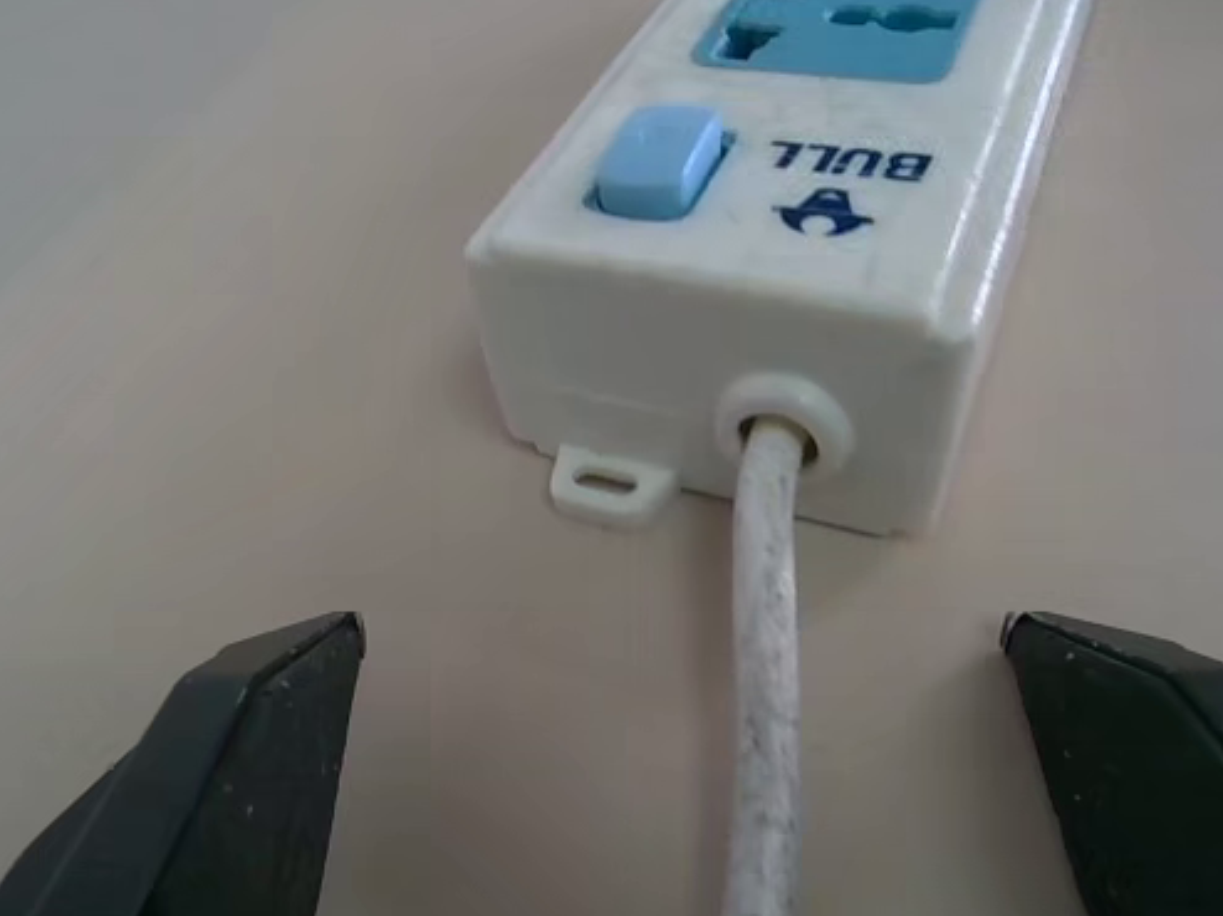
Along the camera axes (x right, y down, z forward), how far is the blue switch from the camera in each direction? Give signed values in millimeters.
7, -44, 103
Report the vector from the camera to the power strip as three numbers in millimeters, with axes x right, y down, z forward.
19, -37, 101
